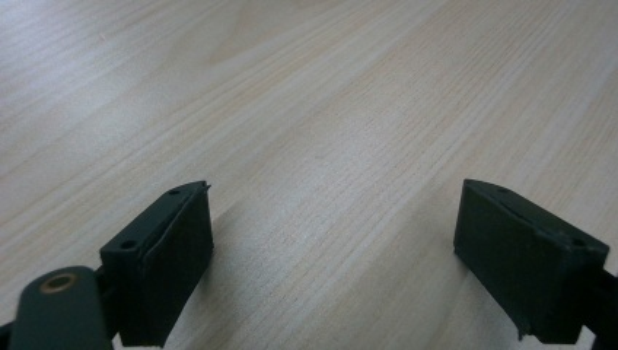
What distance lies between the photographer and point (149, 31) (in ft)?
0.511

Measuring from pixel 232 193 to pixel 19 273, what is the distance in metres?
0.070

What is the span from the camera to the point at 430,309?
96 mm

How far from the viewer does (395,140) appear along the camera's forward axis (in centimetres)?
12.6

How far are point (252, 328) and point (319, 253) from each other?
0.099 ft

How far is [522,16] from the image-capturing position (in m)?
0.165

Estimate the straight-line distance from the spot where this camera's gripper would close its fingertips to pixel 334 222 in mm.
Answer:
10

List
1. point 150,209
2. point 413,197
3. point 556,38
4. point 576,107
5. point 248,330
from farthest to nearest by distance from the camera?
point 556,38 > point 576,107 > point 413,197 > point 248,330 > point 150,209

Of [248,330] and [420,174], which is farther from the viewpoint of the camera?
[420,174]

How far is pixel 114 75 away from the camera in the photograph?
0.463 feet

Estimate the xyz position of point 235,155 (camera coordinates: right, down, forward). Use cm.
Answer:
(-2.8, -0.8, 12.1)

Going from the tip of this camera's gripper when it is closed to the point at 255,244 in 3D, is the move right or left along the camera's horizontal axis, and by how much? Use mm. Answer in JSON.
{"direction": "left", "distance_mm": 27}

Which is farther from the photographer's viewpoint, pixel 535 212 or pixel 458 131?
pixel 458 131

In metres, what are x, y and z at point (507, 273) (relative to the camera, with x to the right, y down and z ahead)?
(0.047, 0.023, 0.074)

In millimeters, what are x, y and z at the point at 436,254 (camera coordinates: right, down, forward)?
(42, 26, 105)

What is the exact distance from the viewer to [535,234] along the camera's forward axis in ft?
0.213

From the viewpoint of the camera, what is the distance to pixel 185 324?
9.3 centimetres

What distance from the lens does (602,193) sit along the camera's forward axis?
117mm

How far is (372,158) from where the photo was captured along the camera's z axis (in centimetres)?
12.2

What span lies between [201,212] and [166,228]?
16 mm

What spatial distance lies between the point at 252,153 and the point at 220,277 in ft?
0.154

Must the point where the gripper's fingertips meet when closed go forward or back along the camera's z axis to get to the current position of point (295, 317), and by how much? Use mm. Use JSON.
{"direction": "back", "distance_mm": 19}

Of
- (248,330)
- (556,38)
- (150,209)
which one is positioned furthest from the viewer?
(556,38)

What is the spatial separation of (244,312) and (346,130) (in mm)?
76

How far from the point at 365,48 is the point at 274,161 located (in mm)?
75

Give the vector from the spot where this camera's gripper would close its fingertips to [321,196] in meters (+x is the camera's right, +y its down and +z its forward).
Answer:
(-0.005, 0.000, 0.000)

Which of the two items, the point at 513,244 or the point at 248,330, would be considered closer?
the point at 513,244
